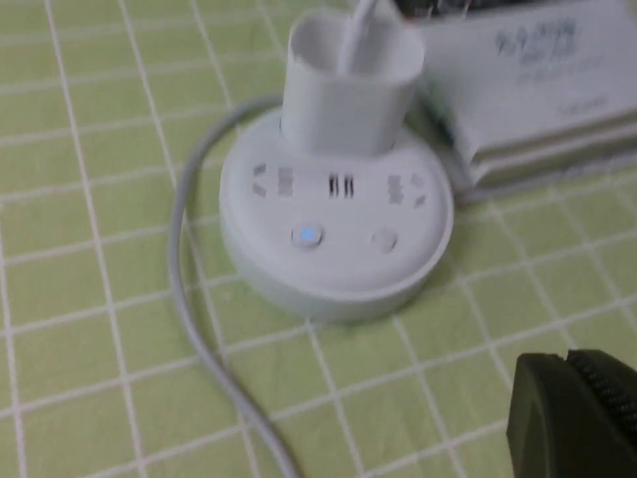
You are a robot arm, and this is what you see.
Checking: how far is point (150,83) from my camera right now? 40.6 cm
Calculate the distance from point (482,115) to point (590,334). 14.9 cm
When you look at this picture and think about how far things are from the camera, which would you say is nearer, point (482,115) or point (340,48)? point (340,48)
What's the z-distance of point (269,160) from the camera? 34.1 cm
Point (150,83) and point (340,48): distance? 14.9 cm
How far does the camera sit from point (48,159)? 36.8 cm
